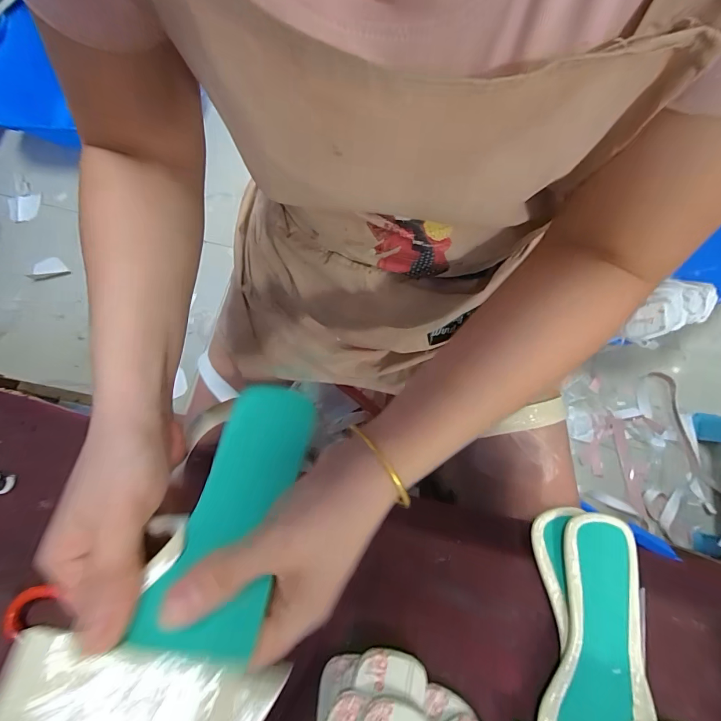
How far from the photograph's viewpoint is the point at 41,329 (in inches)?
42.42

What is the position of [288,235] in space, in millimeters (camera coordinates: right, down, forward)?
(-69, -121, 346)

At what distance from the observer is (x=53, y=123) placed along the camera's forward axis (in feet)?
4.088

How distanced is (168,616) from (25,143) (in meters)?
1.653

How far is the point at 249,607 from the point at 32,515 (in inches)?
12.08

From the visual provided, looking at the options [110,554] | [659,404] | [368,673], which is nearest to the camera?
[110,554]

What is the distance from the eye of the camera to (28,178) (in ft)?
3.914

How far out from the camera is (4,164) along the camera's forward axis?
1190 mm

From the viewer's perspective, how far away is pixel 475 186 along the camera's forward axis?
173mm

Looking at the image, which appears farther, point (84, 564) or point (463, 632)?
point (463, 632)

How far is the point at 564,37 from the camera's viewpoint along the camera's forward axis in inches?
4.83

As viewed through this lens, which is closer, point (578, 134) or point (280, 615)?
point (578, 134)

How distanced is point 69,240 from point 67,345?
38.2 centimetres

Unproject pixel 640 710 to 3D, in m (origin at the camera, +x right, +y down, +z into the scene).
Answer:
(0.208, 0.260, 0.267)

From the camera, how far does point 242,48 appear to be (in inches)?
5.61

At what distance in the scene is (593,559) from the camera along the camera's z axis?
11.43 inches

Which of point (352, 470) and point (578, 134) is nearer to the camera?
point (578, 134)

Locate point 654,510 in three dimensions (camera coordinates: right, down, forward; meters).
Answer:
(0.755, 0.387, 0.925)

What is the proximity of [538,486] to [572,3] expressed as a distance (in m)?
0.386

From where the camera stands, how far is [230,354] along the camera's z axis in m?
0.476

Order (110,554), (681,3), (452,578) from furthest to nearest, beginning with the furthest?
(452,578)
(110,554)
(681,3)

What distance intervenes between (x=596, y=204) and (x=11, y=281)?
148.9 cm

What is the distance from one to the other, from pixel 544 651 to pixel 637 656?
0.216 ft
